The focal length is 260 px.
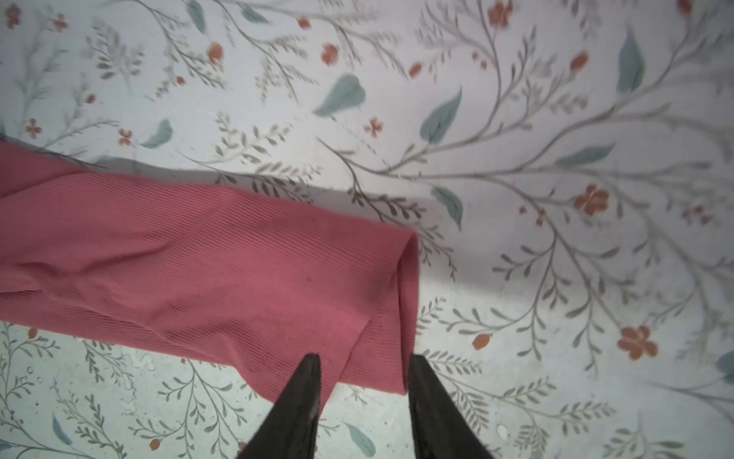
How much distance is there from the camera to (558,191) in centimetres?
14.0

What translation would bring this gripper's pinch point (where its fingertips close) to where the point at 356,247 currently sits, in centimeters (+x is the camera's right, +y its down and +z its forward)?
(-0.3, -3.9, 3.6)

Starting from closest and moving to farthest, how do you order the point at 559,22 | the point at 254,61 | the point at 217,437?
1. the point at 559,22
2. the point at 254,61
3. the point at 217,437

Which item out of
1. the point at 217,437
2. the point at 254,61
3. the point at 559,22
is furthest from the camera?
the point at 217,437

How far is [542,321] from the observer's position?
0.476 ft

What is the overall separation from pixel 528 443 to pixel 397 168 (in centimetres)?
17.0

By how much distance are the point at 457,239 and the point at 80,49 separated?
0.943 feet

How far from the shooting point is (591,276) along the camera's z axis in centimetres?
14.0

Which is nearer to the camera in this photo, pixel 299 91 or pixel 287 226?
pixel 287 226

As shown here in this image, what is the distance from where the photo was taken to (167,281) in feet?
0.503

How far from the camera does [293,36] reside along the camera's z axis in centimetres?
15.7

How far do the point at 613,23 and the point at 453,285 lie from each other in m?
0.152

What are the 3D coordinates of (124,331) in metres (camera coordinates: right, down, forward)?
(-0.164, 0.068, 0.174)

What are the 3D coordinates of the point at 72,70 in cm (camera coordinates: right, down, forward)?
(-21.2, -10.3, 18.5)

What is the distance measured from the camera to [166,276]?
0.500 ft

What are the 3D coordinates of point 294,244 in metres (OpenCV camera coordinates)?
(-0.037, 0.010, 0.135)

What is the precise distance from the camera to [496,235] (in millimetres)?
146

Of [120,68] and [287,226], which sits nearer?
[287,226]

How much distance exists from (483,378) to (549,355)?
1.52 inches

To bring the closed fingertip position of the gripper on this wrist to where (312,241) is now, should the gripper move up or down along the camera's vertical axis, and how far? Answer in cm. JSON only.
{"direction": "up", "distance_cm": 4.1}

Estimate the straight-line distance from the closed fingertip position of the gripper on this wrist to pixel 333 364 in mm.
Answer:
69

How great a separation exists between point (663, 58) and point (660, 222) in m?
0.077

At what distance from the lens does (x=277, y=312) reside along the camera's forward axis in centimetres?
15.5

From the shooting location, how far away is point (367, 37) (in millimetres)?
151

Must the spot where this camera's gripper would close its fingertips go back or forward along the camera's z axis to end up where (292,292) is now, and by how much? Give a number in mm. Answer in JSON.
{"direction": "forward", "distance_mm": 48}

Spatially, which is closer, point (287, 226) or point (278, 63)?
point (287, 226)

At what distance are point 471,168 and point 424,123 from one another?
36 millimetres
